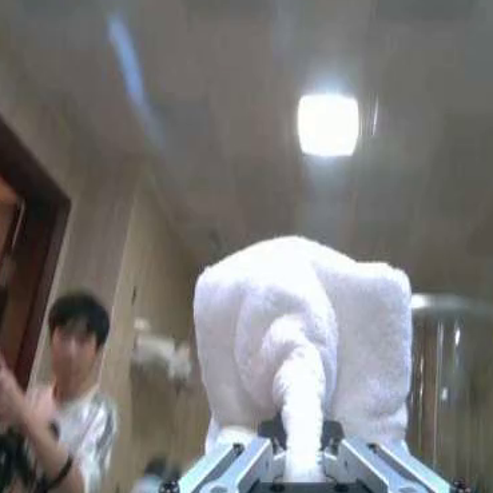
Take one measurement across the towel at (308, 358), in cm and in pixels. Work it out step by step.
Physical size ≈ 10.8 cm
Opposite edges: (198, 358), (410, 358)
Size in pixels = 410 − 198 = 212 px
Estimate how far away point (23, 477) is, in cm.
124.2
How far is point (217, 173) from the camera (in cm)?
202.0
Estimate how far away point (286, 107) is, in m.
1.67
